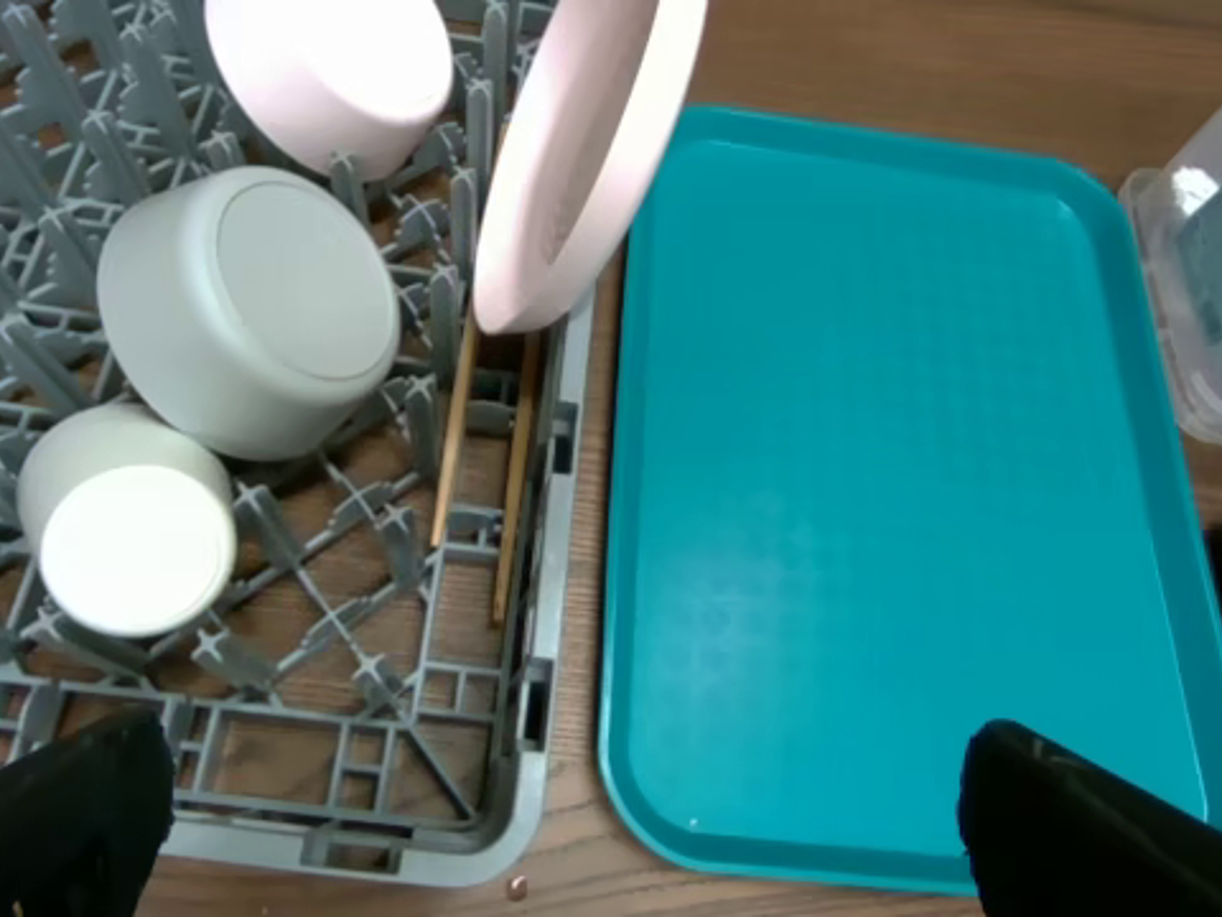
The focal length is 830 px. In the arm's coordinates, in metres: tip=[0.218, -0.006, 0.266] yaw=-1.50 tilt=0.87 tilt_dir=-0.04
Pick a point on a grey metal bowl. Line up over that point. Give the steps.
Grey metal bowl: pixel (250, 306)
Going straight down, the gripper lands at: (486, 799)
Gap right in the image ≈ -0.092 m
Gap up in the image ≈ 0.157 m
Image right, in the arm's axes = (cos(yaw), sin(yaw)) = (cos(-1.50), sin(-1.50)) = (0.071, -0.997)
Image up, in the arm's axes = (-sin(yaw), cos(yaw)) = (0.997, 0.071)
Move = gap right × image right + gap up × image up = -0.092 × (0.071, -0.997) + 0.157 × (0.997, 0.071) = (0.150, 0.103) m
Goal = tip + move = (0.218, -0.006) + (0.150, 0.103) = (0.368, 0.097) m
Distance to move = √(0.150² + 0.103²) = 0.182 m
Lined up before moving (within 0.02 m)? 0.182 ≥ 0.02, so no
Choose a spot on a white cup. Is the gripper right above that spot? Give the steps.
White cup: pixel (138, 543)
Going straight down, the gripper lands at: (486, 799)
Gap right in the image ≈ -0.113 m
Gap up in the image ≈ 0.071 m
Image right, in the arm's axes = (cos(yaw), sin(yaw)) = (cos(-1.50), sin(-1.50)) = (0.071, -0.997)
Image up, in the arm's axes = (-sin(yaw), cos(yaw)) = (0.997, 0.071)
Move = gap right × image right + gap up × image up = -0.113 × (0.071, -0.997) + 0.071 × (0.997, 0.071) = (0.063, 0.118) m
Goal = tip + move = (0.218, -0.006) + (0.063, 0.118) = (0.281, 0.112) m
Distance to move = √(0.063² + 0.118²) = 0.134 m
Lined up (within 0.02 m)? 0.134 ≥ 0.02, so no
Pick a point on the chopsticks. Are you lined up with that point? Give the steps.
Chopsticks: pixel (449, 472)
Going straight down, the gripper lands at: (486, 799)
Gap right in the image ≈ -0.021 m
Gap up in the image ≈ 0.139 m
Image right, in the arm's axes = (cos(yaw), sin(yaw)) = (cos(-1.50), sin(-1.50)) = (0.071, -0.997)
Image up, in the arm's axes = (-sin(yaw), cos(yaw)) = (0.997, 0.071)
Move = gap right × image right + gap up × image up = -0.021 × (0.071, -0.997) + 0.139 × (0.997, 0.071) = (0.137, 0.031) m
Goal = tip + move = (0.218, -0.006) + (0.137, 0.031) = (0.355, 0.025) m
Distance to move = √(0.137² + 0.031²) = 0.140 m
Lined up (within 0.02 m)? 0.140 ≥ 0.02, so no
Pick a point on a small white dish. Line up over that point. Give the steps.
Small white dish: pixel (327, 67)
Going straight down, the gripper lands at: (486, 799)
Gap right in the image ≈ -0.084 m
Gap up in the image ≈ 0.289 m
Image right, in the arm's axes = (cos(yaw), sin(yaw)) = (cos(-1.50), sin(-1.50)) = (0.071, -0.997)
Image up, in the arm's axes = (-sin(yaw), cos(yaw)) = (0.997, 0.071)
Move = gap right × image right + gap up × image up = -0.084 × (0.071, -0.997) + 0.289 × (0.997, 0.071) = (0.282, 0.104) m
Goal = tip + move = (0.218, -0.006) + (0.282, 0.104) = (0.500, 0.098) m
Distance to move = √(0.282² + 0.104²) = 0.301 m
Lined up before moving (within 0.02 m)? 0.301 ≥ 0.02, so no
